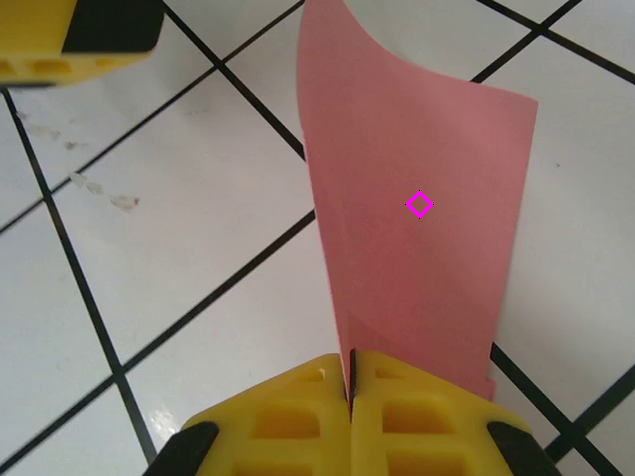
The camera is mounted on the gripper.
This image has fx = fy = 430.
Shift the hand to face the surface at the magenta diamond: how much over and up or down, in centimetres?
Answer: 2.3 right; 1.3 up
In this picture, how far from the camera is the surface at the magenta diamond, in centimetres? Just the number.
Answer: 14.2
